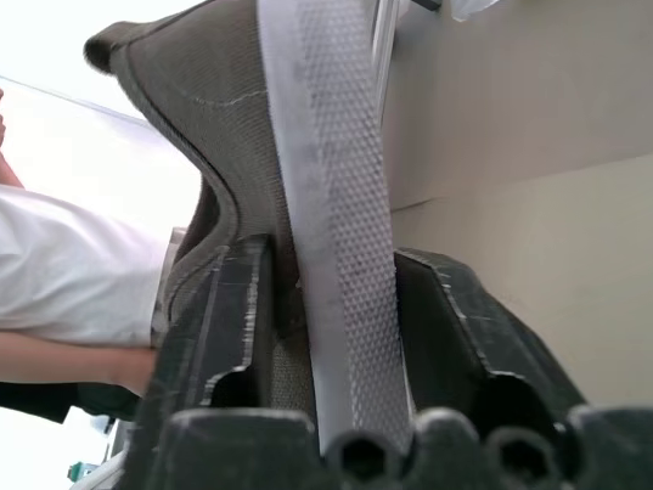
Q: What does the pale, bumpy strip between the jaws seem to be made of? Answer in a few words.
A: Rubber or a similar material
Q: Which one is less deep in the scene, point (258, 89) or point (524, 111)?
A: That's point (258, 89).
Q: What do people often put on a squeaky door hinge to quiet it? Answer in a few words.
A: A little oil
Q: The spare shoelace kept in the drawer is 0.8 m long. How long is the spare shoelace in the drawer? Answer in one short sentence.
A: The spare shoelace is 0.8 m long.
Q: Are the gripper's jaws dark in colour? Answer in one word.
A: Yes
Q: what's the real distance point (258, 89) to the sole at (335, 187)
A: Just about 2.8 centimeters.
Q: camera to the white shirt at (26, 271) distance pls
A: It's 86.4 centimeters away.
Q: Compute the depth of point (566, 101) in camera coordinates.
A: The camera is 32.3 centimeters from point (566, 101).
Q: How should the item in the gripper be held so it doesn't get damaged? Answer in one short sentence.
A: Grip it firmly but gently so the soft upper isn't crushed.
